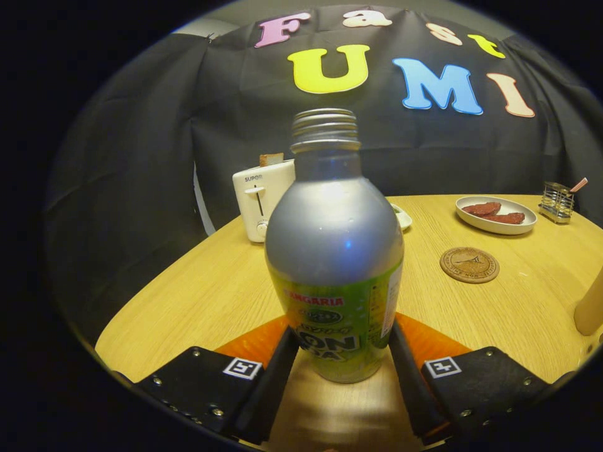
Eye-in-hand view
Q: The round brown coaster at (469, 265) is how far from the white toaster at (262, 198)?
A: 13.2 inches
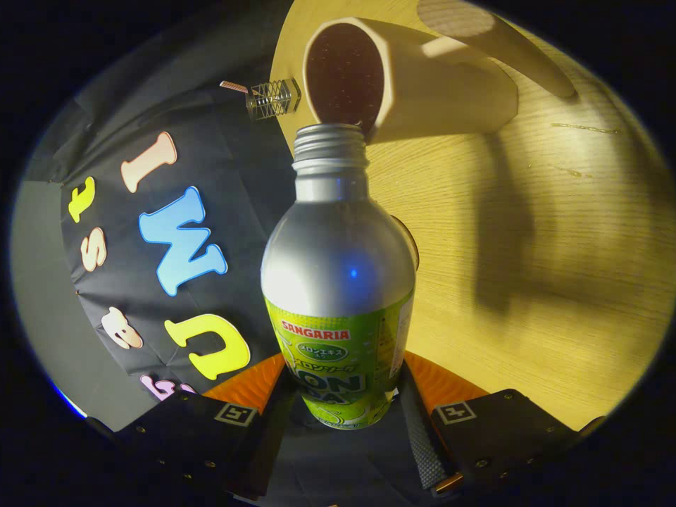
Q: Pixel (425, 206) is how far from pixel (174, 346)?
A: 37.8 inches
